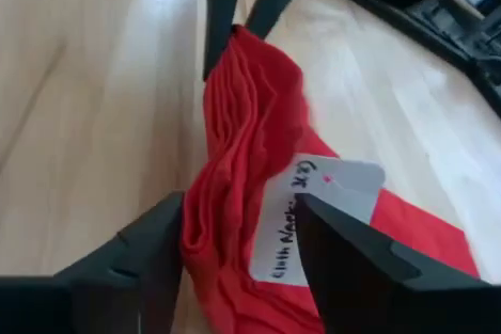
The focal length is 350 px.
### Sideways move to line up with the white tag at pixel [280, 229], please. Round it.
Right 1 centimetre

